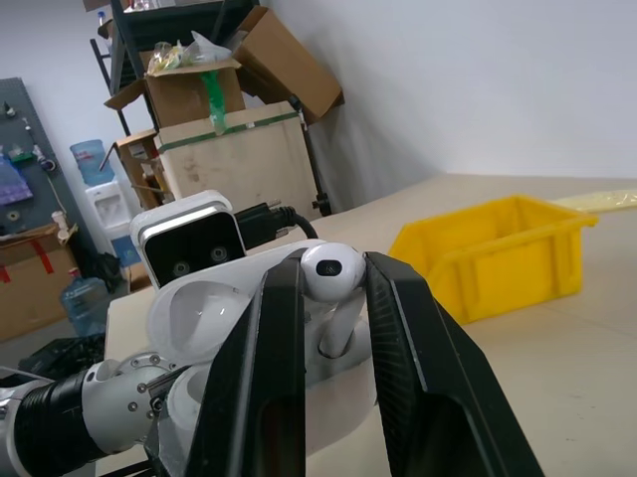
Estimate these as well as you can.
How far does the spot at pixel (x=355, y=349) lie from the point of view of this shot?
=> 104 mm
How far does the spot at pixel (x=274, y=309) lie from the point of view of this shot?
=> 70 mm
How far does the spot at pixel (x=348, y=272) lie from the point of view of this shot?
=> 94 mm
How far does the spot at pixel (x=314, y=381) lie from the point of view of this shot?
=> 101 mm
